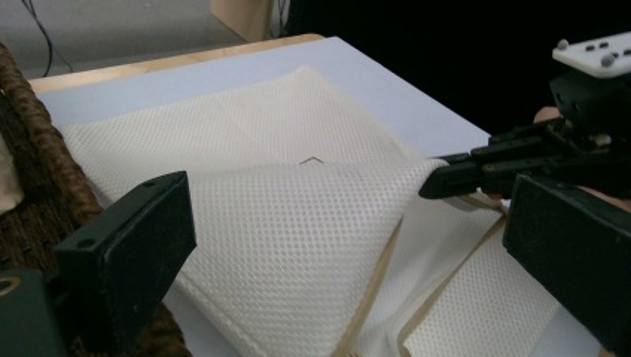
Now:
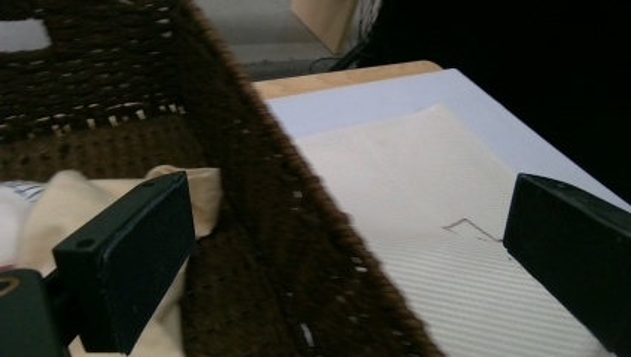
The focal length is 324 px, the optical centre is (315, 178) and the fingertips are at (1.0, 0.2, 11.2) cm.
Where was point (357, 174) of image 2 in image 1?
[211, 133]
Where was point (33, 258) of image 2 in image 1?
out of view
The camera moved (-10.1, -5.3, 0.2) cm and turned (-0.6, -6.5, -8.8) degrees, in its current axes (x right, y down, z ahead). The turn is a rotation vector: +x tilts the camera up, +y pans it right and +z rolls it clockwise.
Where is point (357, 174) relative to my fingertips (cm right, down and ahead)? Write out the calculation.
Same point in image 1: (211, 133)
Lens distortion: small
With the camera's turn undone = (211, 133) rotated by (0.6, 6.5, 8.8) degrees = (258, 119)
Shift in x = 258 - 357 = -99 px
Pixels from centre = 258 - 315 = -57 px
Depth = (focal length * move right - pixels from centre * move ahead) / shift = (324 * (-10.1) - (-57) * 0.2) / (-99) = (-3272.4 - (-11.4)) / (-99) = -3261 / (-99) = 32.9 cm
Right of the camera = (x - centre x) * depth / focal length = (357 - 315) * 32.9 / 324 = 4.3 cm
Down from the camera = (y - centre y) * depth / focal length = (174 - 178) * 32.9 / 324 = -0.4 cm
From the fingertips = (right, down, depth) - fingertips = (4.3, -0.4, 32.9) - (1.0, 0.2, 11.2) = (3.3, -0.6, 21.7) cm
Would closing now pinch that exact spot? no
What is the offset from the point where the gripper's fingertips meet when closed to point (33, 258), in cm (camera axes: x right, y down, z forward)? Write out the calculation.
Same point in image 1: out of view, so can't triangulate
Estimated depth ~ 16.8 cm
Right of the camera ~ -14.8 cm
Down from the camera ~ 4.2 cm
From the fingertips = (right, down, depth) - fingertips = (-14.8, 4.2, 16.8) - (1.0, 0.2, 11.2) = (-15.8, 4.0, 5.6) cm
Would closing now pinch that exact spot? no
